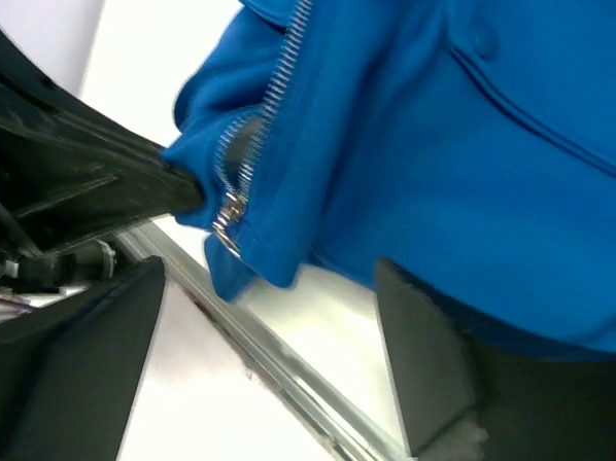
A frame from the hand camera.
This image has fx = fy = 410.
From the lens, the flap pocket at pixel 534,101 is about nineteen centimetres away.
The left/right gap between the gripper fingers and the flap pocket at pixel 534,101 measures twelve centimetres to the right.
